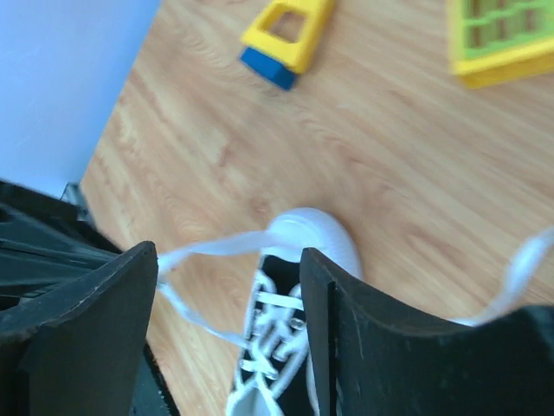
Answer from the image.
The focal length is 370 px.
Asked to hand over the right-hand one of the two as seen in the picture, which would you give, the yellow toy block seen at <293, 54> or the coloured toy block seen at <514, 36>? Answer in JSON.
Answer:
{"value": "the coloured toy block"}
Does the left half of the photo contain more or less of the coloured toy block seen at <514, 36> than the right half? Answer in JSON.
Answer:
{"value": "less"}
If the screen darkens row by row starting at the top, which of the shoe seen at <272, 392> or the yellow toy block seen at <293, 54> goes dark first? Answer in JSON.
Answer:
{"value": "the yellow toy block"}
If someone denied that the yellow toy block seen at <293, 54> is farther from the camera than the coloured toy block seen at <514, 36>, would they be right or wrong? Answer in JSON.
Answer:
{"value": "wrong"}
Which of the shoe or the yellow toy block seen at <293, 54> sits with a smaller gap to the image's upper border? Answer in JSON.
Answer:
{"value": "the yellow toy block"}
